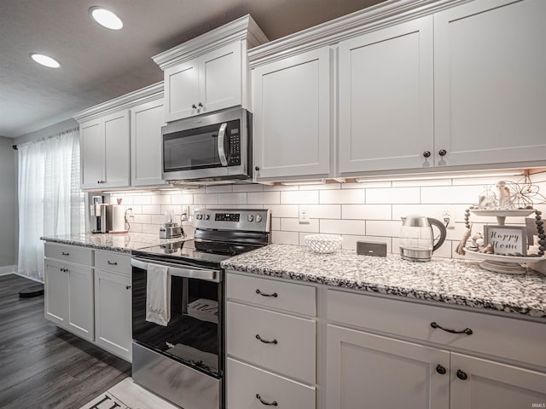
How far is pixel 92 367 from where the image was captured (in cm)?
188

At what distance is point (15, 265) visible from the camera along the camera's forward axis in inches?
178

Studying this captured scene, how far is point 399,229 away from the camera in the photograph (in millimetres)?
1524

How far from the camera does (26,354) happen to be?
2049 mm

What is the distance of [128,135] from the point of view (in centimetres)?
234

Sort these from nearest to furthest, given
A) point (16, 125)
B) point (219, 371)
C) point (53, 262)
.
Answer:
point (219, 371) < point (53, 262) < point (16, 125)

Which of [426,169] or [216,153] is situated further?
[216,153]

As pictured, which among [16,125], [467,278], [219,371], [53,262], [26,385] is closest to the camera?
[467,278]

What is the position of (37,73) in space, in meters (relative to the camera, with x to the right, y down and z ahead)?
(-2.33, -1.30, 2.37)

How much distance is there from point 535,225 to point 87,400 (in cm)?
274

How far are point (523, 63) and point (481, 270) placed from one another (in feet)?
3.07

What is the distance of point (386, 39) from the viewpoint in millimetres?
1264

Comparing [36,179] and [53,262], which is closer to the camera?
[53,262]

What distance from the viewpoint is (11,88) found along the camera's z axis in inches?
105

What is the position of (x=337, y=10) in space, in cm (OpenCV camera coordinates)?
(43, -129, 159)

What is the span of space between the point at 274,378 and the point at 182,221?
1640 millimetres

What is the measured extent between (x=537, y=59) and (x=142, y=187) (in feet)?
8.95

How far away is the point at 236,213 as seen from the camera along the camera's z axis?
2.02 metres

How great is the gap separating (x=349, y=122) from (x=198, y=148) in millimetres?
1079

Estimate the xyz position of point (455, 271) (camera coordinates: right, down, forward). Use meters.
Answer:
(0.87, 0.32, 1.15)

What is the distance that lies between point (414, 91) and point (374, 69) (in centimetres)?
24

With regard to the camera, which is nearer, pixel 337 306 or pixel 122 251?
pixel 337 306

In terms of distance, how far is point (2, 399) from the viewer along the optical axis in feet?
5.16
